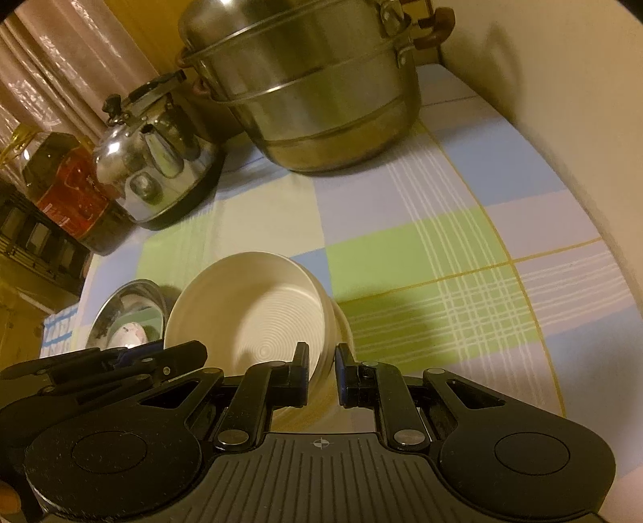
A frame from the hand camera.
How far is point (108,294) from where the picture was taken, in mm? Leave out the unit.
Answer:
464
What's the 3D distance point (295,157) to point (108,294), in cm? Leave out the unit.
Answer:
42.4
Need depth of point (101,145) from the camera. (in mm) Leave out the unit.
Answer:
384
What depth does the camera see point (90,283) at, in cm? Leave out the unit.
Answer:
51.6
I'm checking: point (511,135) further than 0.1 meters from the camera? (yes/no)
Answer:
yes
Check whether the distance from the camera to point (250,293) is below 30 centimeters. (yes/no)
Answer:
yes
